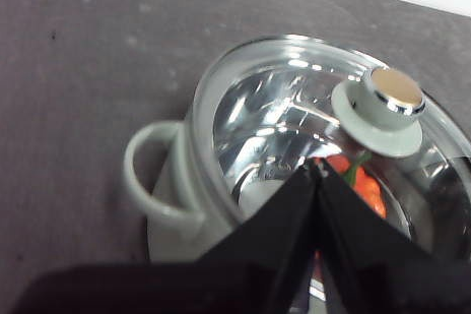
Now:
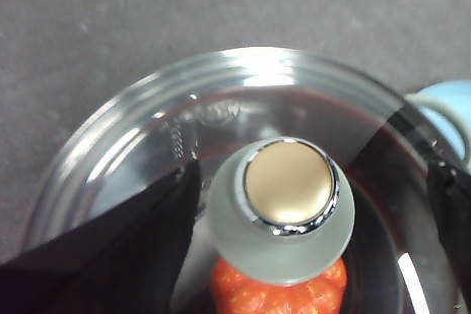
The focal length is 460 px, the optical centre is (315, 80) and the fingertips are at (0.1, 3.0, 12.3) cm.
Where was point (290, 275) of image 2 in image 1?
[389, 147]
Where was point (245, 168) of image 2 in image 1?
[370, 71]
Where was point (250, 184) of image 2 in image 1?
[374, 77]
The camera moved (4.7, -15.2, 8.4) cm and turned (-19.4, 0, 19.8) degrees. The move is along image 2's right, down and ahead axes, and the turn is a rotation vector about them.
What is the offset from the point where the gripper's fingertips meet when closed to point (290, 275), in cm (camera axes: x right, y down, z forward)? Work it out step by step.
In image 1: (389, 147)
Lens distortion: small
Without the rotation = (389, 147) rotated by (19.4, 0, -19.8) degrees = (382, -37)
Parallax in y = -37 − 275 = -312 px
Pixels from centre = -37 − 80 = -117 px
Depth = (focal length × move down − pixels from centre × move ahead) / parallax = (460 × (-15.2) − (-117) × 8.4) / (-312) = (-6992 − (-982.8)) / (-312) = -6009.2 / (-312) = 19.3 cm
Right of the camera = (x − centre x) × depth / focal length = (290 − 315) × 19.3 / 460 = -1.0 cm
Down from the camera = (y − centre y) × depth / focal length = (275 − 80) × 19.3 / 460 = 8.2 cm
Offset = (right, down, depth) − fingertips = (-1.0, 8.2, 19.3) − (0.1, 3.0, 12.3) = (-1.1, 5.2, 7.0) cm
Between the fingers? no
